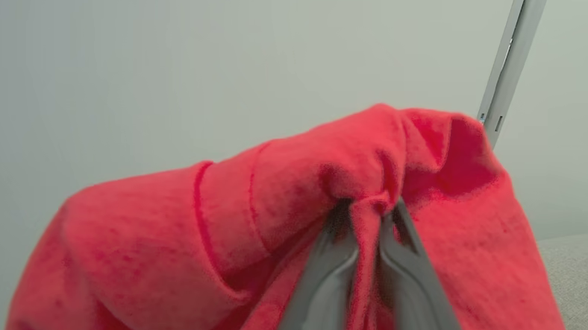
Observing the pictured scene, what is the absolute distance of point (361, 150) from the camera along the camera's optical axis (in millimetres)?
87

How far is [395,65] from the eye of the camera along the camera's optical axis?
588 mm

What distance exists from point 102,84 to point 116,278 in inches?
17.20

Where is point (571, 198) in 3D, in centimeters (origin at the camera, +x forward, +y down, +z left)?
(92.0, 9.4, -79.2)

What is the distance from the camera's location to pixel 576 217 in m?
0.970

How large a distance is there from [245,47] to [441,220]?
45.2cm

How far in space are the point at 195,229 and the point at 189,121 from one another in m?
0.450

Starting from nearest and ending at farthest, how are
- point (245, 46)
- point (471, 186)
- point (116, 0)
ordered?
point (471, 186)
point (116, 0)
point (245, 46)

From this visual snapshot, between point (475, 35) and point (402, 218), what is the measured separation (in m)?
0.656

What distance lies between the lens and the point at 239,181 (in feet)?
0.310

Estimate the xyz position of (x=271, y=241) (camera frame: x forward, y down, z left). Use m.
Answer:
(0.090, 0.019, 0.005)

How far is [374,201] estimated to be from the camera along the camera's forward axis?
8.6 cm

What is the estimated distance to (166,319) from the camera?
0.095 metres

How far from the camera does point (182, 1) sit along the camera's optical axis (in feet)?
1.505

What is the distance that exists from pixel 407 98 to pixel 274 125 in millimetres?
238

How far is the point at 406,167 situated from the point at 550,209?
1063 mm

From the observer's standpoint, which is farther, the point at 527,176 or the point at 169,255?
the point at 527,176

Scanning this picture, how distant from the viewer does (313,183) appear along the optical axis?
8.7 centimetres

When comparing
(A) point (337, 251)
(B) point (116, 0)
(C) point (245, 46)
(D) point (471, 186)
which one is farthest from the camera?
(C) point (245, 46)

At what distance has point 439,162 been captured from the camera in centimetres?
9.8

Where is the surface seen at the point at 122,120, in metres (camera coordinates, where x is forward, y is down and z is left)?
(0.496, -0.055, 0.211)

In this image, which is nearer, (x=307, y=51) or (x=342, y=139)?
(x=342, y=139)
